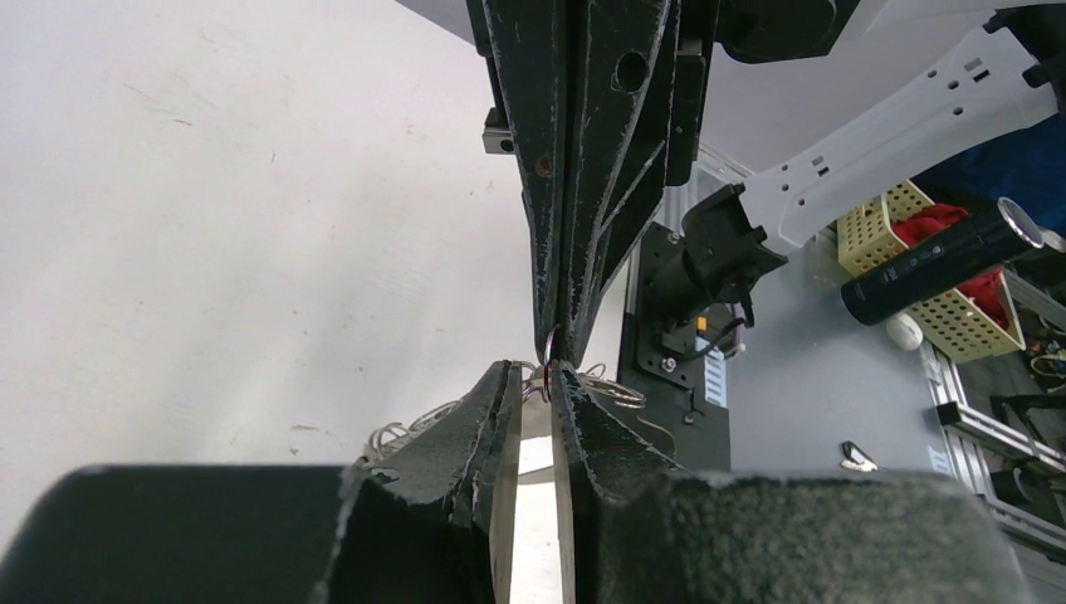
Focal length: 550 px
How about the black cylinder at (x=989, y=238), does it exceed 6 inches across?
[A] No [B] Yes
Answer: [A]
